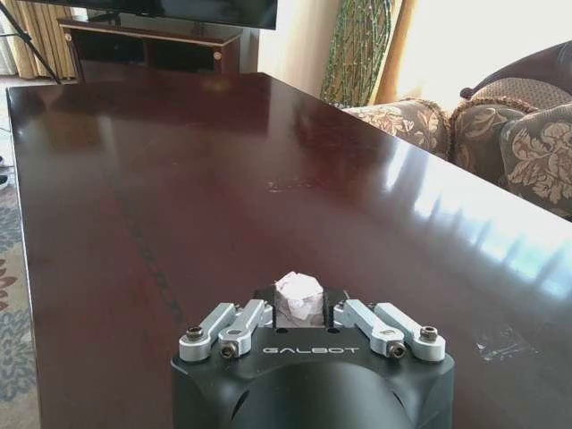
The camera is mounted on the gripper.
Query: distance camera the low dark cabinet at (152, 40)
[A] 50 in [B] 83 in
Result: B
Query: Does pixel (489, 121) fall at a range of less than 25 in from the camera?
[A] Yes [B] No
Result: B
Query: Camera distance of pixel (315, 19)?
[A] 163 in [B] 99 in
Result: B
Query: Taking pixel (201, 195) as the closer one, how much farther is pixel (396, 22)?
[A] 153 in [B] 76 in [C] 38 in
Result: B
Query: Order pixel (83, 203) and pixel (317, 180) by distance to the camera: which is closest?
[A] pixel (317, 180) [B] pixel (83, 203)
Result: B
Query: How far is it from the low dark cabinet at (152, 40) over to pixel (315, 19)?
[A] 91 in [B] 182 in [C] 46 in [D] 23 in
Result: C
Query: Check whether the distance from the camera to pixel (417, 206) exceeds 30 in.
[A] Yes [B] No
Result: B
